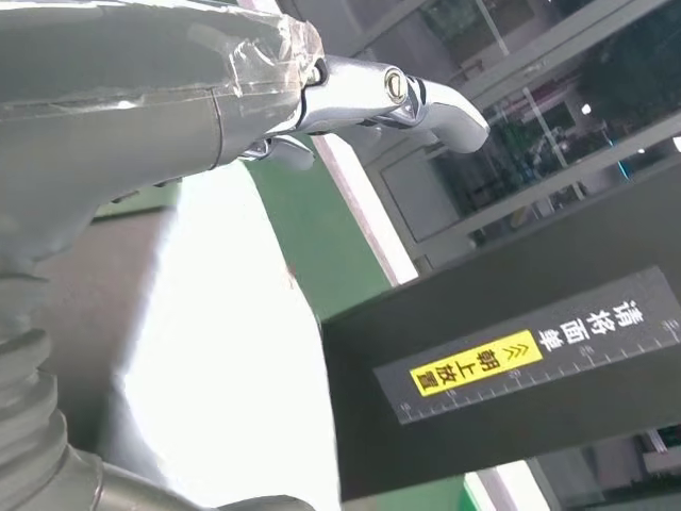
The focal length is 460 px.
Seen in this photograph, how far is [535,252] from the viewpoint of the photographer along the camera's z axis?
28.3 centimetres

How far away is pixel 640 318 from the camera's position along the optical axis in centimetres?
26.5

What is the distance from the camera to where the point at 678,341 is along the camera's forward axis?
0.26m

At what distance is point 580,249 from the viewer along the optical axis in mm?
272

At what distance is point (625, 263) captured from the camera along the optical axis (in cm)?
26.2

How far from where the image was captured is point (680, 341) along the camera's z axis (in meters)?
0.26
